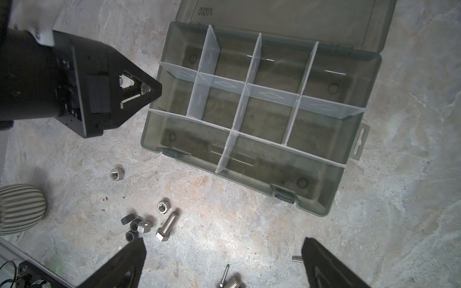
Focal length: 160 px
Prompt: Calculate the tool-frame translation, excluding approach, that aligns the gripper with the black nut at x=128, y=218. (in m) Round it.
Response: 0.18 metres left, then 0.16 metres down

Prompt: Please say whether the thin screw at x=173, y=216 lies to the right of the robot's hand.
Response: no

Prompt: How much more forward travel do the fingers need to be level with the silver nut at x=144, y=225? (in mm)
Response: 163 millimetres

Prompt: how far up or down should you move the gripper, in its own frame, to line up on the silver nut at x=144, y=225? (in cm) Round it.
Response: 17 centimetres down

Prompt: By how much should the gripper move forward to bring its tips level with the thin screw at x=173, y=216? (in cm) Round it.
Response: 16 centimetres

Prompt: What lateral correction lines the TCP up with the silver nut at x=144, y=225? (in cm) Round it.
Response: 15 centimetres left

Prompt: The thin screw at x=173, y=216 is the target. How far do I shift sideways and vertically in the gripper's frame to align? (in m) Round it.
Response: 0.09 metres left, then 0.14 metres down

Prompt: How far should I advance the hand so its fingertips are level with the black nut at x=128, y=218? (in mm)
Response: 175 millimetres

